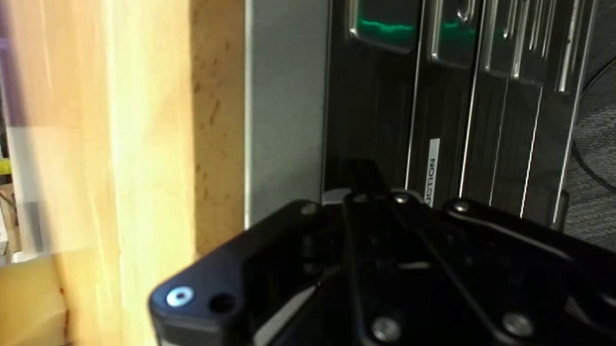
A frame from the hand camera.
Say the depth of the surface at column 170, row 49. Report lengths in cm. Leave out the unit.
10.8
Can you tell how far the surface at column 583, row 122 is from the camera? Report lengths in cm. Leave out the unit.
73.1
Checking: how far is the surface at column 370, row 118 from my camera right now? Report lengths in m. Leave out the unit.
0.156
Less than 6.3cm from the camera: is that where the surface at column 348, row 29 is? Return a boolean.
false
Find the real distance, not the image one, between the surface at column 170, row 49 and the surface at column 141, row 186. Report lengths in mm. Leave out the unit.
58
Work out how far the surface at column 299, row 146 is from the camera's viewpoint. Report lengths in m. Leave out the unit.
0.132
